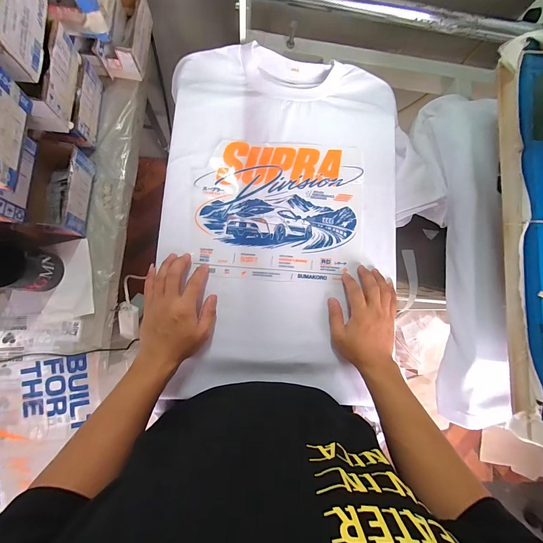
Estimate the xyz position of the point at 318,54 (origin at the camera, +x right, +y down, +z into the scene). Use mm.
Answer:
(114, -526, 686)

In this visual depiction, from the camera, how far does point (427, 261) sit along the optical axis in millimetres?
604

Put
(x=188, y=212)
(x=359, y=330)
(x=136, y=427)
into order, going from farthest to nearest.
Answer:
1. (x=188, y=212)
2. (x=359, y=330)
3. (x=136, y=427)

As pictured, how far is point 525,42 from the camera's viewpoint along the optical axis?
1.422 feet

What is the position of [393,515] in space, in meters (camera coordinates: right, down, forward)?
(0.089, 0.178, 0.206)

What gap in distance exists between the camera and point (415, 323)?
4.356 ft

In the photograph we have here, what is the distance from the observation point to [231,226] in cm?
47.2

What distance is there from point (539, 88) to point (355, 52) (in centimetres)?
44.6

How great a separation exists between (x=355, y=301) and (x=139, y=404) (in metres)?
0.334

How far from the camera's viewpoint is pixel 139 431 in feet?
1.162

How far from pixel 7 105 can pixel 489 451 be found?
6.630 ft

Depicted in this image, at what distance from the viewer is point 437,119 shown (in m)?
0.594

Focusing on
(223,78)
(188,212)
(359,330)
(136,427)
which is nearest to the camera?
(136,427)

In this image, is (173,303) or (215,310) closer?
(173,303)

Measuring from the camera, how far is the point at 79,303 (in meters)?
0.549

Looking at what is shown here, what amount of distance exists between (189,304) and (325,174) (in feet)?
1.058

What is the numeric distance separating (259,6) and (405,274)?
714mm

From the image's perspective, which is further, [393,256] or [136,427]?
[393,256]

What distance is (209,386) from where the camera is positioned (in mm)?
437

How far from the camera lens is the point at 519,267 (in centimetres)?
41.3

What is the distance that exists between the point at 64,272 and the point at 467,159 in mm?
818

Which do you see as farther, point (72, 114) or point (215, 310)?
point (72, 114)

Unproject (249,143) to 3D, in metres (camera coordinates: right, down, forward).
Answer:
(-0.039, -0.225, 0.494)
